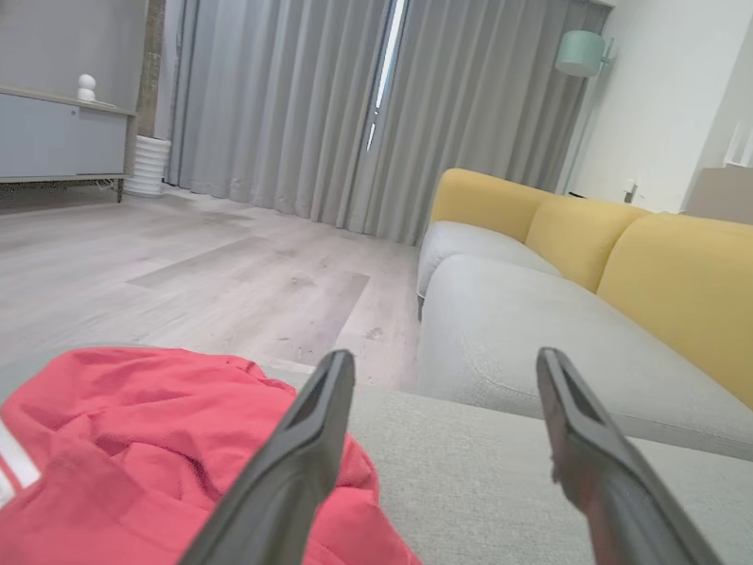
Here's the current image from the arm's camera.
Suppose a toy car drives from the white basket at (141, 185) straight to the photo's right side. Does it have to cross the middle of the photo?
yes
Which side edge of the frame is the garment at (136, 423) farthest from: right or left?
right
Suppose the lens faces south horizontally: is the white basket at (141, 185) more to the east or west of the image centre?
east
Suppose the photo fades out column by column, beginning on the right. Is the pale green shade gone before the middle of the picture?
yes
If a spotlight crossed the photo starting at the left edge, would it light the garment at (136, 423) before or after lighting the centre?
before
